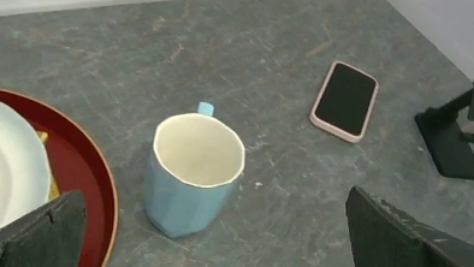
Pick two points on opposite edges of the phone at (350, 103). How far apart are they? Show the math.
Actual span ≈ 8.0 cm
Edge pixels: (320, 90), (371, 113)
Apparent span = √((371 − 320)² + (113 − 90)²) = 56 px
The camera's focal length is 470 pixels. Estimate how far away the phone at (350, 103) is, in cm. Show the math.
Depth = focal length × actual span ÷ apparent span = 470 × 8.0 ÷ 56 = 67.1 cm
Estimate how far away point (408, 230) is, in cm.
10.7
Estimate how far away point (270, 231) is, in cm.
51.0
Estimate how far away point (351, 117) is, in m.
0.650
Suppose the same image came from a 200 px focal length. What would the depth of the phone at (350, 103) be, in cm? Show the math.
Depth = focal length × actual span ÷ apparent span = 200 × 8.0 ÷ 56 = 28.6 cm
